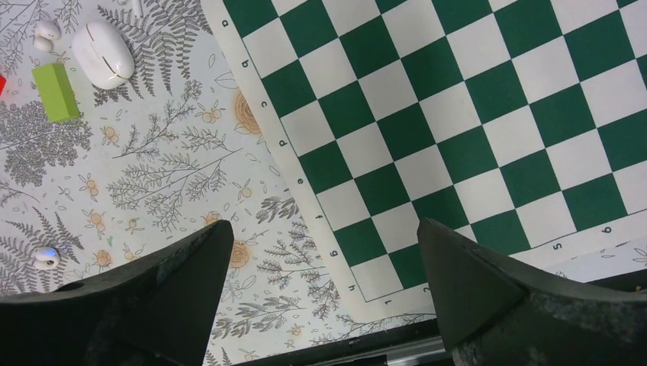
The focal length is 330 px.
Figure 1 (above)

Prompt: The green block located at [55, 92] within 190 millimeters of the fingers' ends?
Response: nope

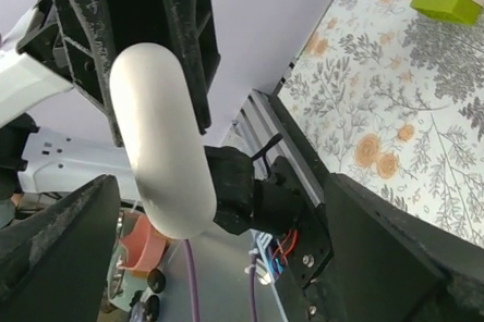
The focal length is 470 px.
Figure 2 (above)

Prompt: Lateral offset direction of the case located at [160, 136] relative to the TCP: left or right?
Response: It's left for the case located at [160, 136].

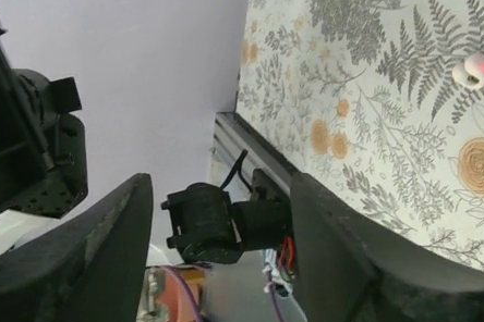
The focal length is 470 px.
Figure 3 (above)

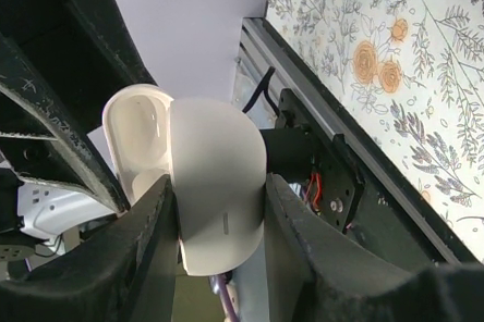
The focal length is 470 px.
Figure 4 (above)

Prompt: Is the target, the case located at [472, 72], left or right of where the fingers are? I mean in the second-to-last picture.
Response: right

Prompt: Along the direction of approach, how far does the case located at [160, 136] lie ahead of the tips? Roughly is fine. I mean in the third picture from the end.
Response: Roughly 5 millimeters ahead of the tips.

